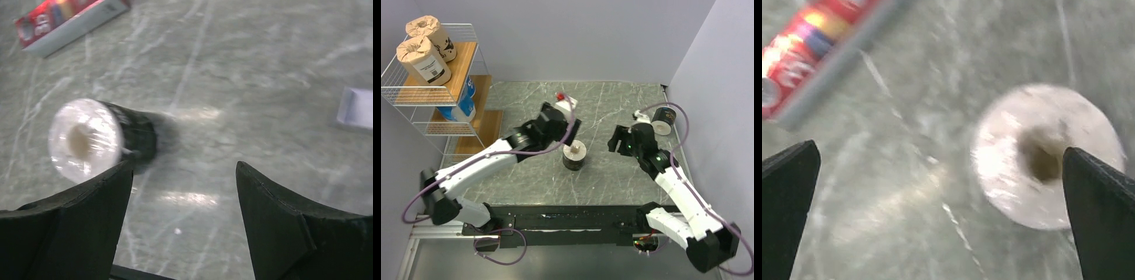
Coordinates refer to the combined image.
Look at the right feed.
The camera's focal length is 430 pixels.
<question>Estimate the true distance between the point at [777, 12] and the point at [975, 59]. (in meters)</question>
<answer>That's roughly 0.217 meters.</answer>
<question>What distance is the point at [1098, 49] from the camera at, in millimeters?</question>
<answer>The depth is 398 millimeters.</answer>
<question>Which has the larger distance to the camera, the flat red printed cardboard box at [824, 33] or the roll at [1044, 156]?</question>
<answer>the flat red printed cardboard box</answer>
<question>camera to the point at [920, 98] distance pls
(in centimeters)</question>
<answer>Looks like 41.7 centimeters.</answer>
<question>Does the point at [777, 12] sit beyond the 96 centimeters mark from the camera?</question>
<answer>No</answer>
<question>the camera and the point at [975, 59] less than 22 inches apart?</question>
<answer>Yes</answer>
